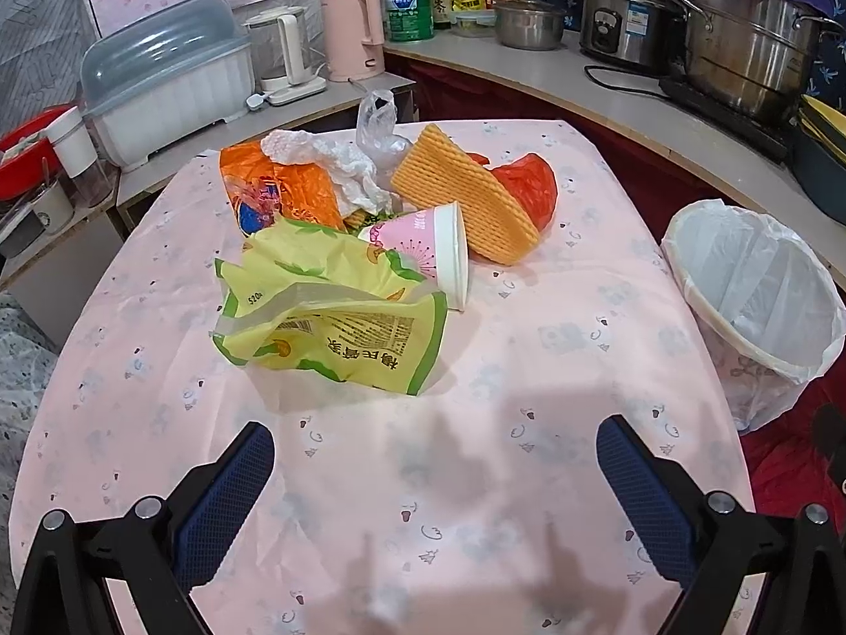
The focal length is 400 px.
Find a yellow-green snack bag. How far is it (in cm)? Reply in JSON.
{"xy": [332, 303], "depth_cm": 20.0}
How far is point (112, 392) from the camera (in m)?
0.282
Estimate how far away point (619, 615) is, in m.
0.161
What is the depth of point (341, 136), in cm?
56.4
